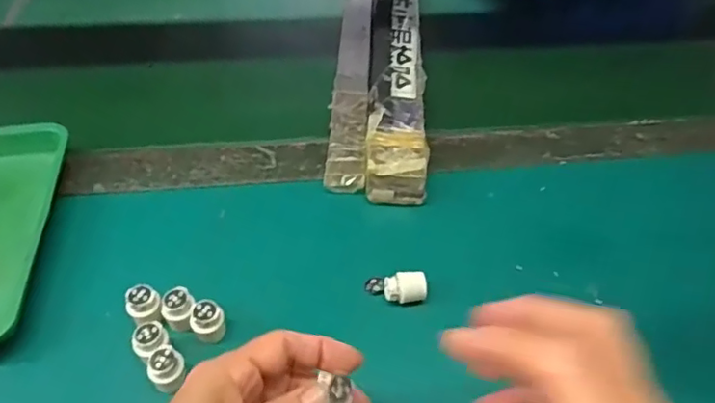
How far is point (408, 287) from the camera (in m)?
0.40
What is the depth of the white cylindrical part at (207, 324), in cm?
38.2
